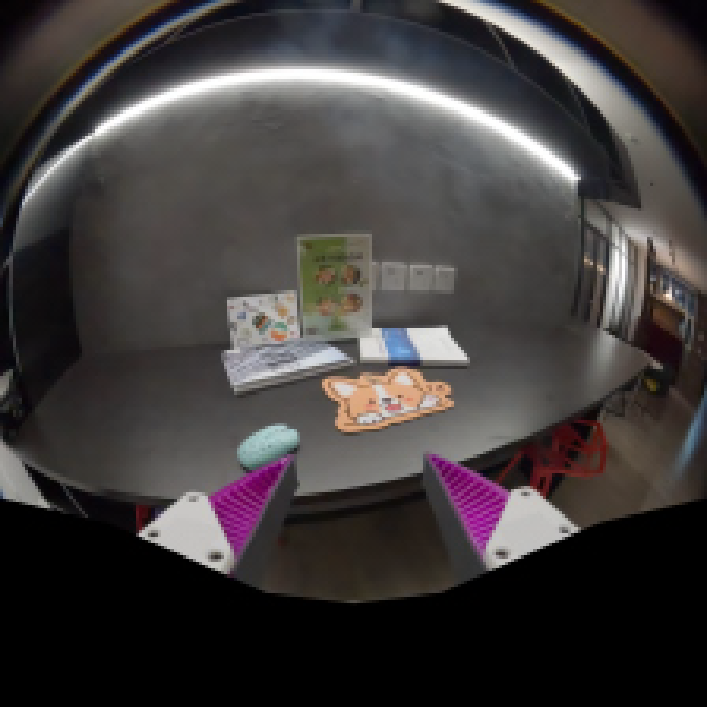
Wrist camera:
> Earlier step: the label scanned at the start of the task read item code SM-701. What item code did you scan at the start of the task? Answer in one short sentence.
The item code I scanned was SM-701.
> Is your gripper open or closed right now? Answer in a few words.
It is open.
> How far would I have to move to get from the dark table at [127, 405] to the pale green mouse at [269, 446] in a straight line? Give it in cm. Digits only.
39.8
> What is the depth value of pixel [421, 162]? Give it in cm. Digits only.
75.6
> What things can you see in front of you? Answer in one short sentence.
I can see a dark table with a pale green mouse, a cartoon corgi mat, a green sign with food pictures, a patterned card, a striped book-like item and a white stack with a blue band, plus wall sockets or switches and a red chair.
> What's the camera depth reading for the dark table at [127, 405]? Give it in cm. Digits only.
45.0
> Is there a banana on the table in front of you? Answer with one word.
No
